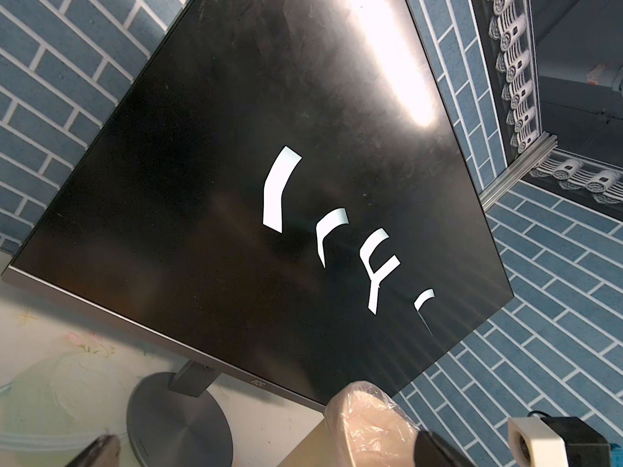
the black monitor seen at <263, 223> lateral offset from the fingertips ... left 0.004 metres
the black monitor seen at <263, 223> approach depth from the gripper tips ... 0.216 metres
